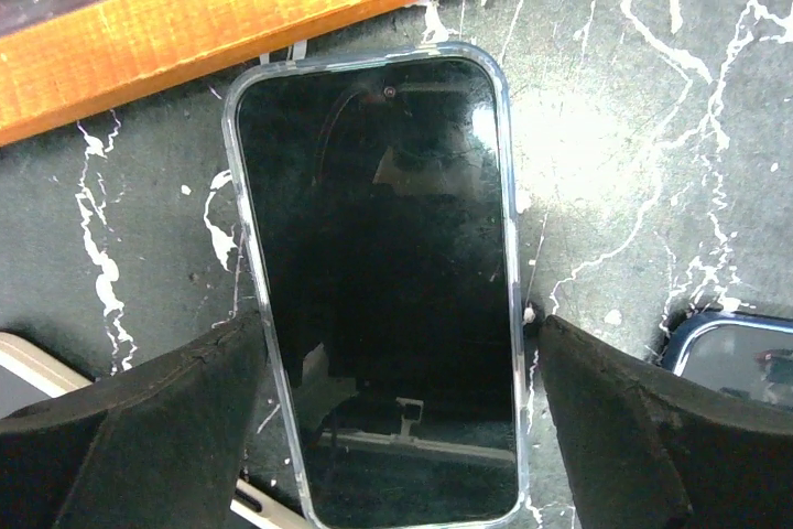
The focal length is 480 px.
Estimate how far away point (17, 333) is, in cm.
15.2
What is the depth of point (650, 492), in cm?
8.0
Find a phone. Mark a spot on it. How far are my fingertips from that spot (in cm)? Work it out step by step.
Where the fingertips would meet: pixel (401, 326), depth ≈ 14.9 cm
Phone: pixel (370, 149), depth ≈ 12.7 cm
Ahead = object depth − fingertip depth = 12.7 − 14.9 = -2.2 cm
Right of the fingertips ≈ -0.8 cm
Down from the fingertips ≈ -5.0 cm
Total distance = √(ahead² + right² + down²) = √((-2.2)² + (-0.8)² + (-5.0)²) = 5.5 cm
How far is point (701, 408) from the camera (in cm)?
7.6
